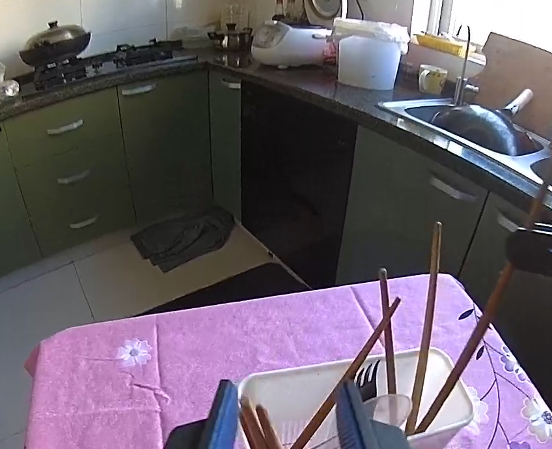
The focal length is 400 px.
Question: Any black fork in view? Yes or no?
Answer: yes

Question: The spot at (x=332, y=307) is how far from the camera in feet?
Answer: roughly 1.7 ft

Question: Where along the depth axis is the dark rag, counting from the camera in feet?
Answer: roughly 6.1 ft

Question: which one closer to camera, the spot at (x=321, y=64) or the pink flowered tablecloth at (x=134, y=389)?
Answer: the pink flowered tablecloth at (x=134, y=389)

Question: What depth does the camera see the wok at (x=56, y=43) at in feet?
Answer: roughly 4.4 ft

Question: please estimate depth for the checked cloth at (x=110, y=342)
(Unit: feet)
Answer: not in view

